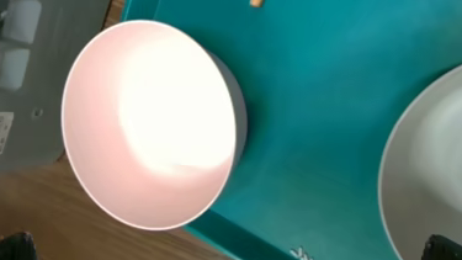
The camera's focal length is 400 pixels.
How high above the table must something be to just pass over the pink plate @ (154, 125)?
1.7 in
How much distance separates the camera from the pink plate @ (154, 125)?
10.2 in
